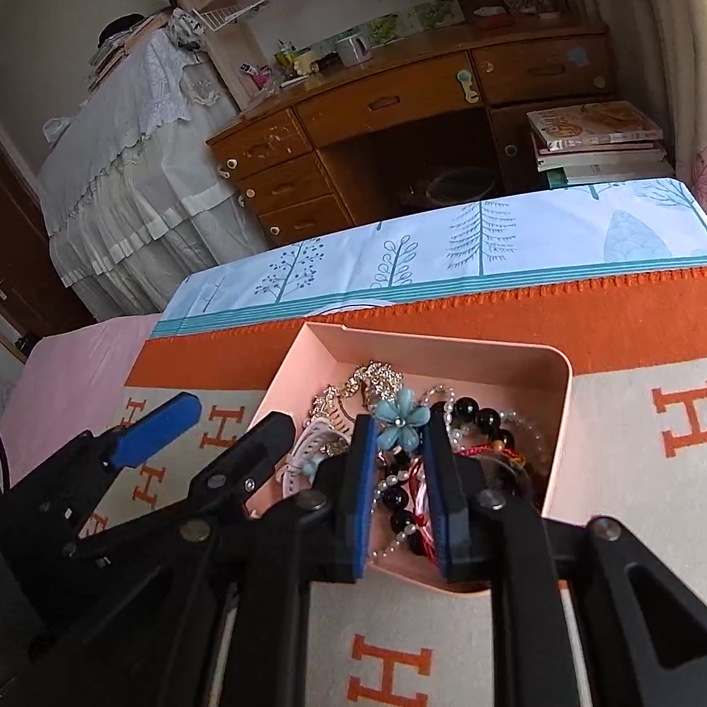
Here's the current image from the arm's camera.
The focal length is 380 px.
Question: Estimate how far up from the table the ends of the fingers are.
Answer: 95 millimetres

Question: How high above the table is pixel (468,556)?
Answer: 132 millimetres

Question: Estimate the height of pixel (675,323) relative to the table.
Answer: 0 millimetres

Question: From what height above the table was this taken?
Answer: 209 millimetres

